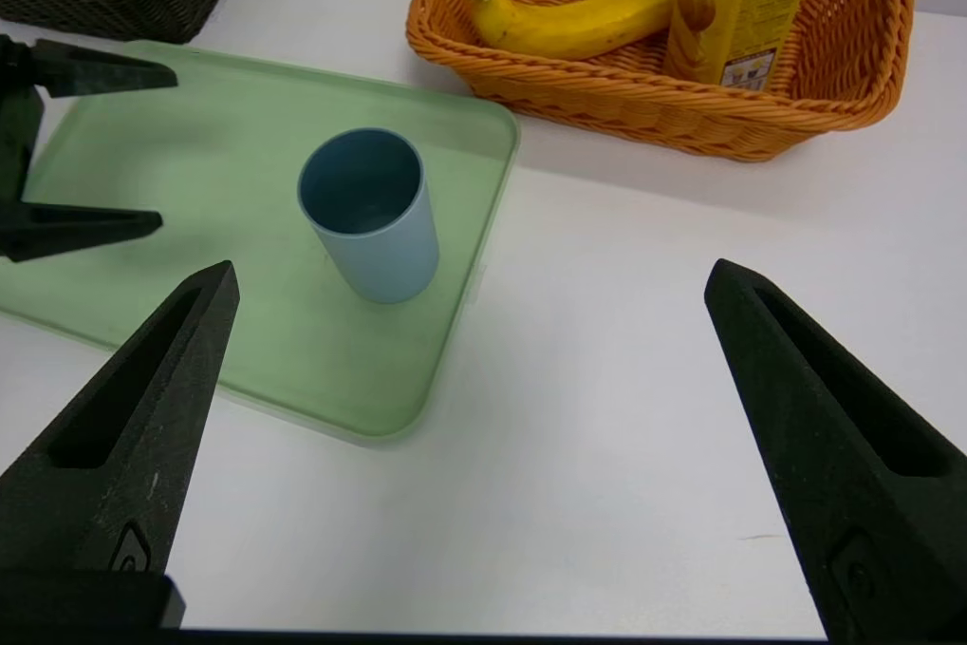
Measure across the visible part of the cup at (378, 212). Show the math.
True size ~ 11.2 cm
Endpoints: (334, 138), (423, 288)
Apparent size = sqrt((423 - 334)**2 + (288 - 138)**2) = 174 px
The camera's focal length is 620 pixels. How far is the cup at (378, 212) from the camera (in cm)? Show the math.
Distance = focal length * true size / apparent size = 620 * 11.2 / 174 = 39.9 cm
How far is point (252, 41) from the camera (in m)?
0.544
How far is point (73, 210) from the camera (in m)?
0.305
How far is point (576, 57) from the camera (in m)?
0.455
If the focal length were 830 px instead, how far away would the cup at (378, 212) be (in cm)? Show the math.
Distance = focal length * true size / apparent size = 830 * 11.2 / 174 = 53.4 cm
